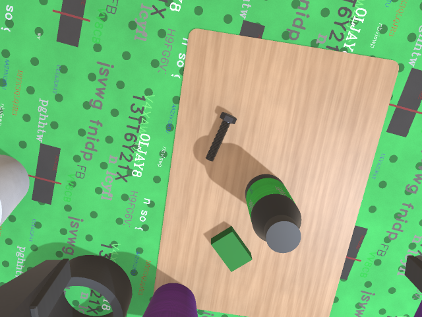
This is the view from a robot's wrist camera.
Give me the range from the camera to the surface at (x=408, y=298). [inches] The depth is 17.9 in.
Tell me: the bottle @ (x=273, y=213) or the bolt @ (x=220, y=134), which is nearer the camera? The bottle, I think.
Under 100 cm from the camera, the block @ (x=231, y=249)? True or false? True.
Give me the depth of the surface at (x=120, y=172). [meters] The surface at (x=120, y=172) sits about 0.415 m away.
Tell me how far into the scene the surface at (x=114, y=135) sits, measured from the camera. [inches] Estimated at 15.9 in.
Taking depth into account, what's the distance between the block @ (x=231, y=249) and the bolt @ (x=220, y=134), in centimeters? Roughly 13.3 cm.
